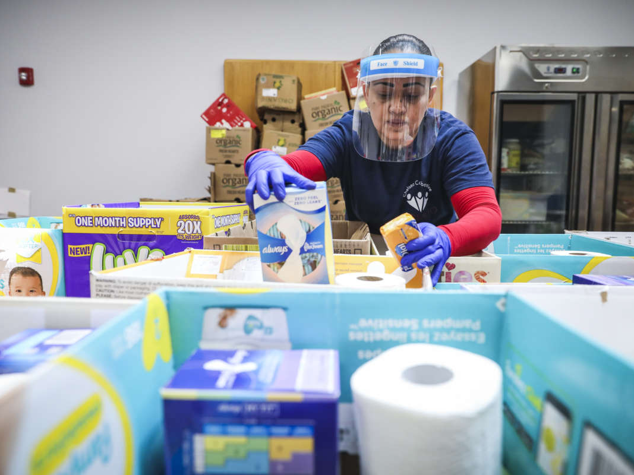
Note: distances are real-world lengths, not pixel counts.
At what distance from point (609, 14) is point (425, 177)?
335cm

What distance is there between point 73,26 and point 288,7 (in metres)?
1.90

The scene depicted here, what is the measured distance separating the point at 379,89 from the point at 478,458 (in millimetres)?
1195

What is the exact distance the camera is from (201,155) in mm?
3721

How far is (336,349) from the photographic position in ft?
2.07

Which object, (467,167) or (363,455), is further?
(467,167)

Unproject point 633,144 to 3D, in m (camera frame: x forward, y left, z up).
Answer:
(3.27, -2.52, 0.74)

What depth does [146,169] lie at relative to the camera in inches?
149

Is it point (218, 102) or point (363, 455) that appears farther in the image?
point (218, 102)

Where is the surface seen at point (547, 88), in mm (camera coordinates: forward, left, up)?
(2932, -1642, 1064)

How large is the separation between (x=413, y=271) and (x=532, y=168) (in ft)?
9.18

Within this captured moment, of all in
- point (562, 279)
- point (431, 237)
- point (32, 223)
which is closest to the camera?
point (431, 237)

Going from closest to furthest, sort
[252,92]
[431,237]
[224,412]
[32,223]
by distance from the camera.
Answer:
[224,412] → [431,237] → [32,223] → [252,92]

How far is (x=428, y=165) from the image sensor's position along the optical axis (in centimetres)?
157

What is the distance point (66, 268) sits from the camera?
1.33m

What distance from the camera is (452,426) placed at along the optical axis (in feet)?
1.46

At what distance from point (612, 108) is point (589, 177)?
507 mm

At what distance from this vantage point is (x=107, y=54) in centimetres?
366

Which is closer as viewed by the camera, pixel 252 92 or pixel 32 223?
pixel 32 223

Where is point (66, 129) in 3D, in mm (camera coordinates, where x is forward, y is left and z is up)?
(3761, 2284, 983)

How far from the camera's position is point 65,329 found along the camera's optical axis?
630 mm

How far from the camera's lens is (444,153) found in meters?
1.52

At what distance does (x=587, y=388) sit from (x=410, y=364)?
197 millimetres
